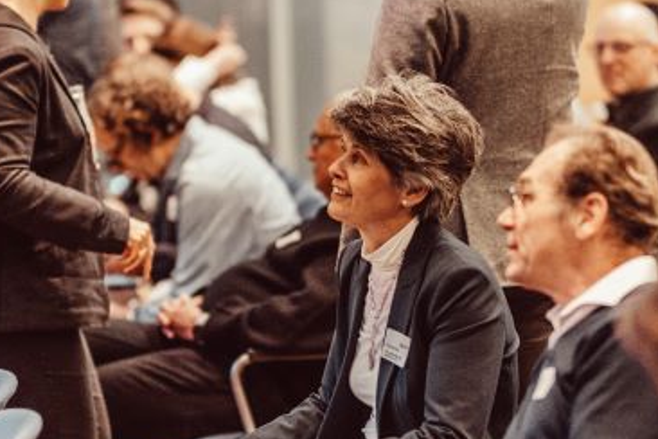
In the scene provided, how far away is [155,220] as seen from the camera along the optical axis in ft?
29.3

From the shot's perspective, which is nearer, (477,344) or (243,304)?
(477,344)

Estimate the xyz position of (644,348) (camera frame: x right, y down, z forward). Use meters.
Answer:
(0.29, 0.12, 2.68)

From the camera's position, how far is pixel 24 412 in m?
4.03

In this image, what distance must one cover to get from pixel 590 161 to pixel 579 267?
149 mm

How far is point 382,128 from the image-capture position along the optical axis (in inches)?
193

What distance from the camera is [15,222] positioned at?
18.6 ft

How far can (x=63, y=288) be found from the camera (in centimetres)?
587

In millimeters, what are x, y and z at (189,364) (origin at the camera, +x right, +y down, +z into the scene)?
(-369, 384, 7879)

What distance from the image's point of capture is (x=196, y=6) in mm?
15761

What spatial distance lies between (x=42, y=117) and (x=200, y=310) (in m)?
2.31

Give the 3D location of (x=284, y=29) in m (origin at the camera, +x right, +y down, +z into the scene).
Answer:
(-0.23, -1.01, 15.77)

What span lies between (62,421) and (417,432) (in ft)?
4.36

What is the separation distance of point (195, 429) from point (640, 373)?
4.09 m

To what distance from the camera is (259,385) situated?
7530mm

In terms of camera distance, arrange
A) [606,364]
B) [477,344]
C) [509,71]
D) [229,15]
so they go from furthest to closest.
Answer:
1. [229,15]
2. [509,71]
3. [477,344]
4. [606,364]

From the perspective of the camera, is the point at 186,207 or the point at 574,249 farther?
the point at 186,207

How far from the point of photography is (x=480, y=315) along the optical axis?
15.4 feet

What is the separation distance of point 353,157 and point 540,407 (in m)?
1.11

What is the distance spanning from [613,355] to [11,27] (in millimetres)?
2237

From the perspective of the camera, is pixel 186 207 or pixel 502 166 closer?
pixel 502 166

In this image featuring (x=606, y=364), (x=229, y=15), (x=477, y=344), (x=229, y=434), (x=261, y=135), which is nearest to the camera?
(x=606, y=364)

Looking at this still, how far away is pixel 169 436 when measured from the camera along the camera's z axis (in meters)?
7.78
